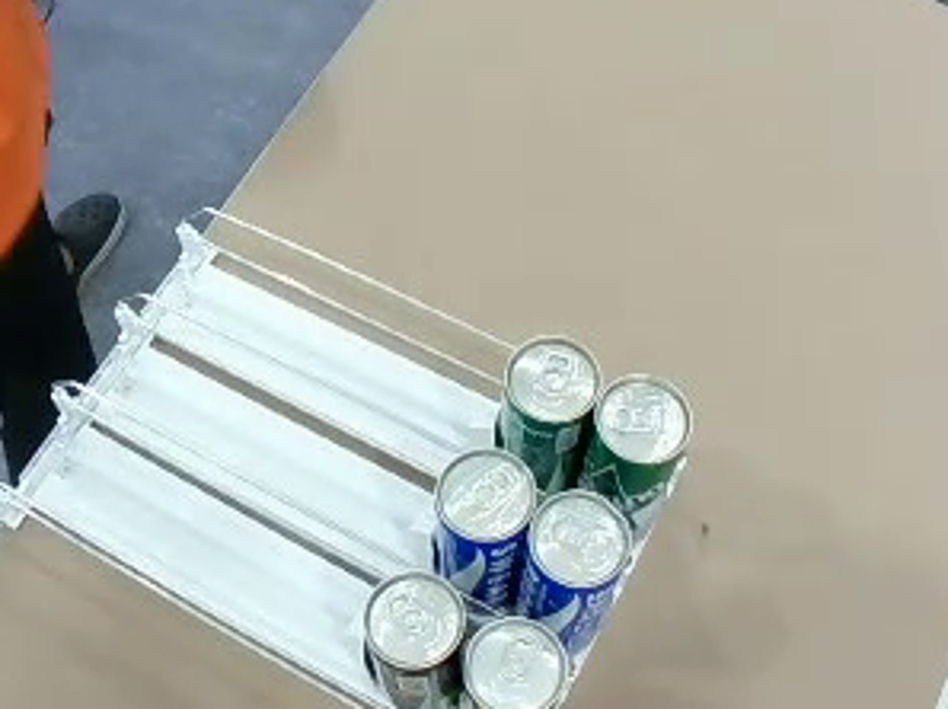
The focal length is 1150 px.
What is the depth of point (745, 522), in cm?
70.3
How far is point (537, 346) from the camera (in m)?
0.608
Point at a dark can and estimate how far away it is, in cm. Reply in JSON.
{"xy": [550, 381], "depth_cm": 59.8}
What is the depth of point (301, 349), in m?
0.776
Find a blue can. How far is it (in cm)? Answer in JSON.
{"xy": [579, 554], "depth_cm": 55.9}
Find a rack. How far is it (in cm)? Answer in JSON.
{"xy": [250, 451], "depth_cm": 74.7}
